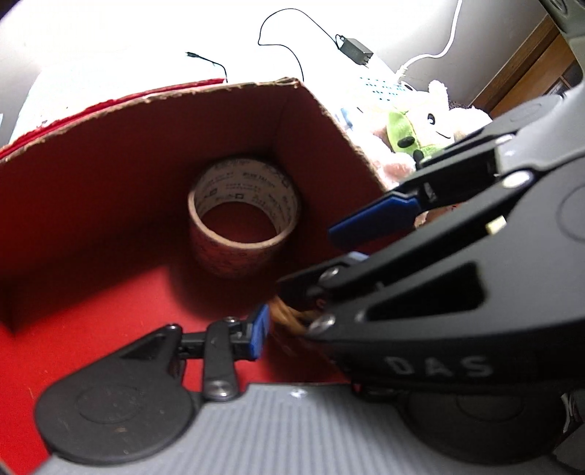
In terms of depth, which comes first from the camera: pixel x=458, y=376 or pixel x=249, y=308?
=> pixel x=458, y=376
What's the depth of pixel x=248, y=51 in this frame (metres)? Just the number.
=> 0.397
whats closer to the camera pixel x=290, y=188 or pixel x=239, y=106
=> pixel x=239, y=106
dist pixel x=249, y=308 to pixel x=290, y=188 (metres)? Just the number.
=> 0.101
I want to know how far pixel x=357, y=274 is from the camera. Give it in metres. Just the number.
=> 0.070
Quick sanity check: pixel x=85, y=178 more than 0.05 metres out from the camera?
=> Yes.
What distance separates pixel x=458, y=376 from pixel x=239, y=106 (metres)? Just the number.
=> 0.180
